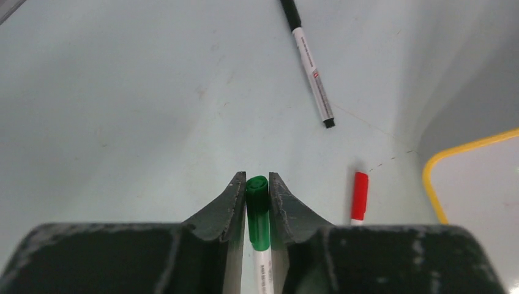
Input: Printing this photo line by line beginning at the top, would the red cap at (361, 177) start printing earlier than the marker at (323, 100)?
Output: no
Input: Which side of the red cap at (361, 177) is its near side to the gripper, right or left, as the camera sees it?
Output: left
